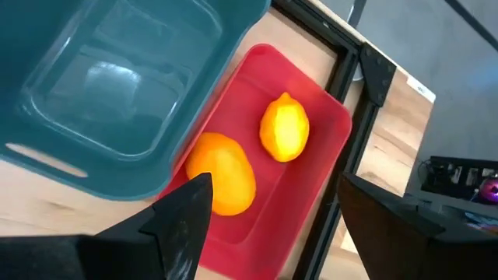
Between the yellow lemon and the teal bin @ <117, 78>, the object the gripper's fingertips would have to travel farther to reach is the teal bin.
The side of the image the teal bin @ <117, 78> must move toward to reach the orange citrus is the right.
